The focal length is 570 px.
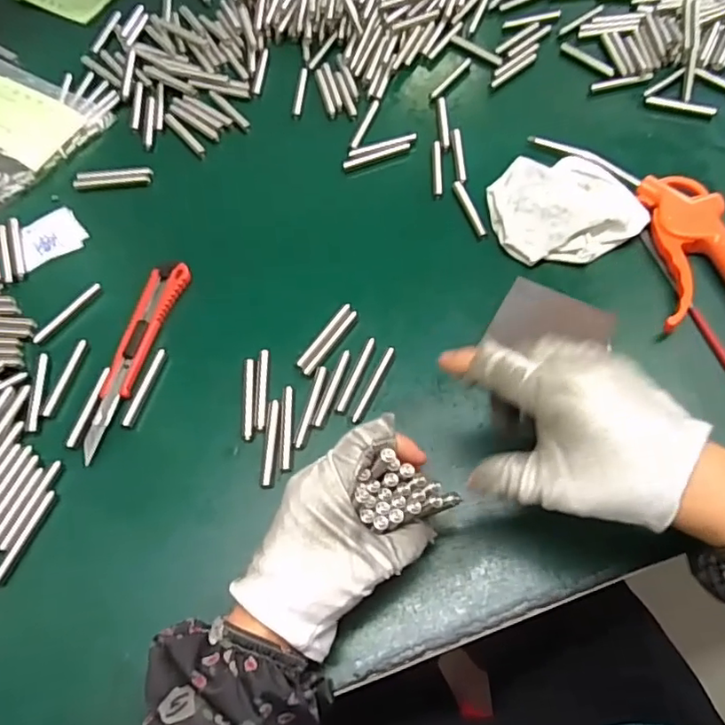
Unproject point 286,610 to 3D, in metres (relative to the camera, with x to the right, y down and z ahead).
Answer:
(-0.036, 0.122, 0.279)

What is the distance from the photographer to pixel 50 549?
373mm

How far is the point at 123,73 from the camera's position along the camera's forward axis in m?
0.57

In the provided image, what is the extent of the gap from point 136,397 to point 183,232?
0.15 metres

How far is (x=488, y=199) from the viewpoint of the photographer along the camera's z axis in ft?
1.46

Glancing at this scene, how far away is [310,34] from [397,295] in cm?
30.0

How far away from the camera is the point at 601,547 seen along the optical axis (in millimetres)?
312

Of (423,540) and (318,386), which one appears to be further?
(318,386)

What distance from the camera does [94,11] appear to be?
634 millimetres

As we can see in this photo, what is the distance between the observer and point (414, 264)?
1.479 feet

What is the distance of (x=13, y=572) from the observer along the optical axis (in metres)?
0.37

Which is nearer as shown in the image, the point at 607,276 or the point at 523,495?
the point at 523,495

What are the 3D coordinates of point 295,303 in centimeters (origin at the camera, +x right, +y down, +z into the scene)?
(-4.8, -4.3, 44.9)

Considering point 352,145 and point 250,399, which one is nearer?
point 250,399

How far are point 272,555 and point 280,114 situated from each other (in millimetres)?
398

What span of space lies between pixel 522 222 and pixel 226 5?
0.40m

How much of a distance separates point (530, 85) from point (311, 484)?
1.400 ft

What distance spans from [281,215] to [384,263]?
0.10 meters

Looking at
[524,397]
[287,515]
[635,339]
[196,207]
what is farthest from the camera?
[196,207]

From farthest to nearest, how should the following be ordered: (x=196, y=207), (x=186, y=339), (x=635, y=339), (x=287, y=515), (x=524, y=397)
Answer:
(x=196, y=207), (x=186, y=339), (x=635, y=339), (x=287, y=515), (x=524, y=397)

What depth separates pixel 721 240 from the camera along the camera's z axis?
1.271 ft

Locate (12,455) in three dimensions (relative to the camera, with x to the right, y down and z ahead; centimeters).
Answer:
(-22.1, 6.3, 40.1)

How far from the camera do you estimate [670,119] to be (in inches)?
18.97
